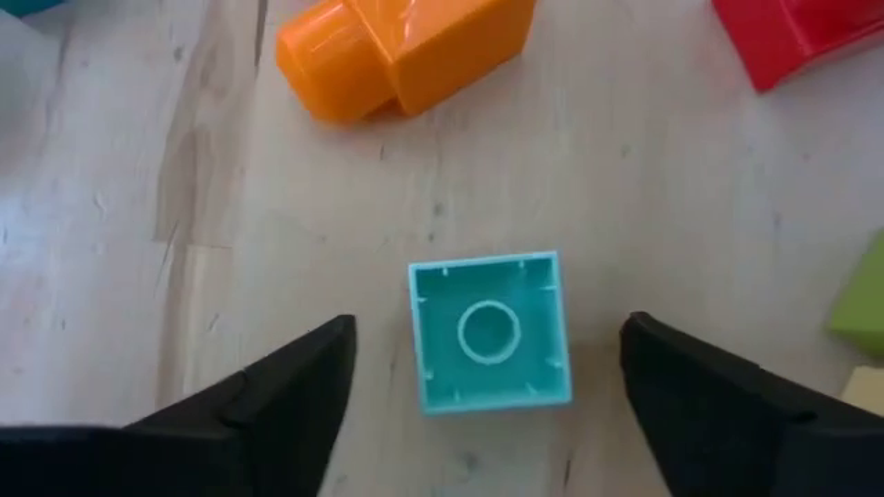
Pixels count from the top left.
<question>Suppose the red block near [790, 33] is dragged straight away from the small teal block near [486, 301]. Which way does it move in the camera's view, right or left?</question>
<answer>Right.</answer>
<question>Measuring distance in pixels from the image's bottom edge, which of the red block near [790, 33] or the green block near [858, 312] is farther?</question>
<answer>The red block.</answer>
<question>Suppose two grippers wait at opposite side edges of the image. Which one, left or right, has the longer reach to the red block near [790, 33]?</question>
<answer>Left.</answer>
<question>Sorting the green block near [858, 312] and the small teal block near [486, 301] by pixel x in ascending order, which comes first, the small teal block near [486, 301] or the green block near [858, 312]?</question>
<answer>The small teal block.</answer>
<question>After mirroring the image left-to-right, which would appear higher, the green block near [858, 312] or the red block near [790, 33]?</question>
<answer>The red block.</answer>
